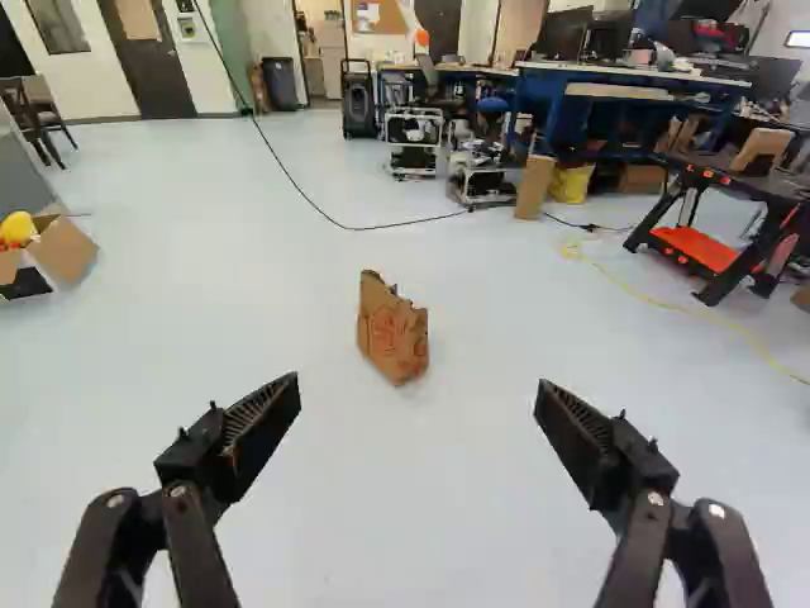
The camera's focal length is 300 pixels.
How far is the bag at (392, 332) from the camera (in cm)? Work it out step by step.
True size ≈ 37.7 cm
Endpoints: (392, 286), (392, 384)
Size in the image = 384 − 286 = 98 px
Distance from the camera = focal length × true size / size in the image = 300 × 37.7 / 98 = 115.4 cm
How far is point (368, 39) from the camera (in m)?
5.711
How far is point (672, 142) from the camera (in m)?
2.620
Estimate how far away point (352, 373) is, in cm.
122.7
